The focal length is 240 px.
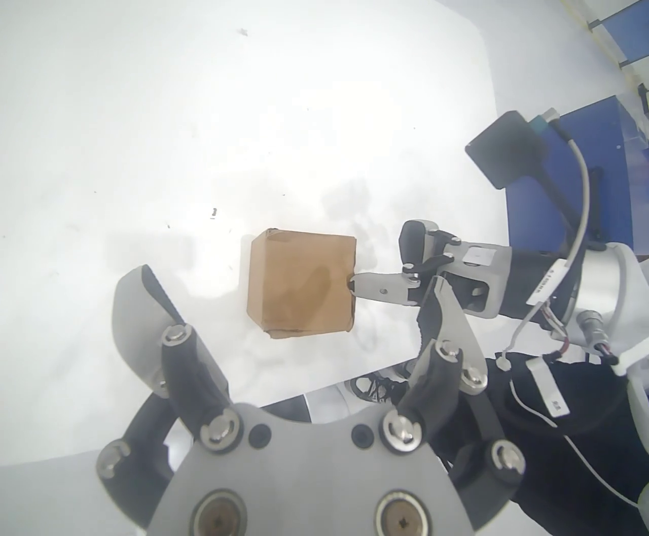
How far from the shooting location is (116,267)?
0.694 feet

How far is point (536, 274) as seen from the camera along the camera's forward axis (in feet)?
0.522

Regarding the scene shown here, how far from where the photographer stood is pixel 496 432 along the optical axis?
70 millimetres

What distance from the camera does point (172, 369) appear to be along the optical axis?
67 millimetres

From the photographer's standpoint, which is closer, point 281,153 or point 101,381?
point 101,381

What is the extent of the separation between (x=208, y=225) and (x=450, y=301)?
0.224m

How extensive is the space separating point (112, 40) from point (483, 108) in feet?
1.832

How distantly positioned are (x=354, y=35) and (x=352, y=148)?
163 millimetres

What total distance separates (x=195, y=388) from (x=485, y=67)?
0.667 metres

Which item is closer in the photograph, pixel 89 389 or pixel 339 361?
pixel 89 389

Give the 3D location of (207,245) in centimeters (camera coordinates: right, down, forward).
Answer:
(-10.8, -2.3, 24.3)

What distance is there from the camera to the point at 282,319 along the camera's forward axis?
0.617 feet

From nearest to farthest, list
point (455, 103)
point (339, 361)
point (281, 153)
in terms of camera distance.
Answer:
1. point (281, 153)
2. point (339, 361)
3. point (455, 103)

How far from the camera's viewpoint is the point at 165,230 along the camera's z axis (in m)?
0.228

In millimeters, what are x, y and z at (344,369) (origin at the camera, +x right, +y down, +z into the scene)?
(38, 128, 306)

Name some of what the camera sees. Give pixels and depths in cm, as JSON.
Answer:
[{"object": "carton", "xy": [301, 282], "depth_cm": 19.3}]

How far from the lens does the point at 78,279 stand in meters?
0.200

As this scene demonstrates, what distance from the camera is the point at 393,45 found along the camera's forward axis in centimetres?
34.1
